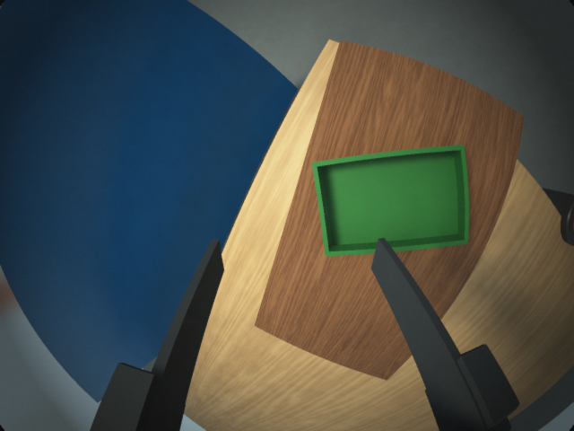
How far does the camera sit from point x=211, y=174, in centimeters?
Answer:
I'd estimate 76.2 cm.
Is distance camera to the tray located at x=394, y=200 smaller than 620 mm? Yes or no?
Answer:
Yes.
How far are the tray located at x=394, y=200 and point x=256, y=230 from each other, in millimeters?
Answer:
The distance is about 228 mm.
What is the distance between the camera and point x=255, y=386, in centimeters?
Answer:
It's about 50.3 cm away.
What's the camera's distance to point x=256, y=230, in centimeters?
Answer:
Roughly 37.9 cm.
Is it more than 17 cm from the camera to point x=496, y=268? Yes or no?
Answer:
Yes.
